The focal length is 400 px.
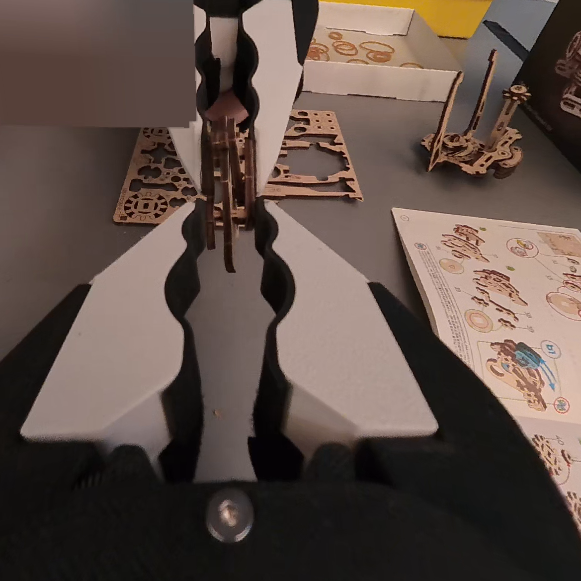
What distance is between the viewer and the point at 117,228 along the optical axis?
0.258 meters

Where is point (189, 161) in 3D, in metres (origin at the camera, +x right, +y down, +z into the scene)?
(-0.043, -0.054, 0.157)

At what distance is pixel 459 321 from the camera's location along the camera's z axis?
0.242 meters

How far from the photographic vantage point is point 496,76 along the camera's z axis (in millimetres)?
487

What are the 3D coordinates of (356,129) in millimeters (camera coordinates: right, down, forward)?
(60, -156, 376)

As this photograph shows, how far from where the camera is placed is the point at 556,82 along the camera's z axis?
39.8cm

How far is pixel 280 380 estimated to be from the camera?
7.5 cm

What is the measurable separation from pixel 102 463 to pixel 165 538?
2.0 cm

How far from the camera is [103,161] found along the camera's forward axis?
0.294 meters

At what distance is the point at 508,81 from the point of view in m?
0.482

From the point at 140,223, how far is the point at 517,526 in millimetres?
251

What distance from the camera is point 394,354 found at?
0.082 metres

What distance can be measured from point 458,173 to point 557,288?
12.8 centimetres

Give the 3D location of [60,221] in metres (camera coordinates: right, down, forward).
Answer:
(-0.159, -0.048, 0.252)

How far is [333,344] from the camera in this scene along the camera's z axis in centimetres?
8.3
